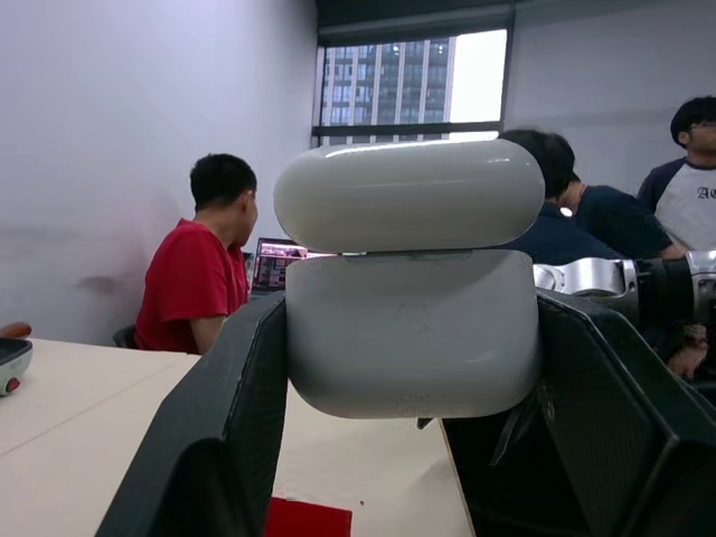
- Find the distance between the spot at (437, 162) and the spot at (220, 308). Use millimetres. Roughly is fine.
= 1029
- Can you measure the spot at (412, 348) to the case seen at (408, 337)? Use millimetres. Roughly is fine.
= 2
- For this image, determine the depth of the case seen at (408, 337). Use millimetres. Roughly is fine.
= 86
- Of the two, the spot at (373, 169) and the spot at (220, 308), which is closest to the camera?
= spot at (373, 169)
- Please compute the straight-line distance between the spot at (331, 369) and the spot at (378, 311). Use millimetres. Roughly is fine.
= 15
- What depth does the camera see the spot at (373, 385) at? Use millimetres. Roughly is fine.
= 85
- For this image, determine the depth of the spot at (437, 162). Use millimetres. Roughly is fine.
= 79
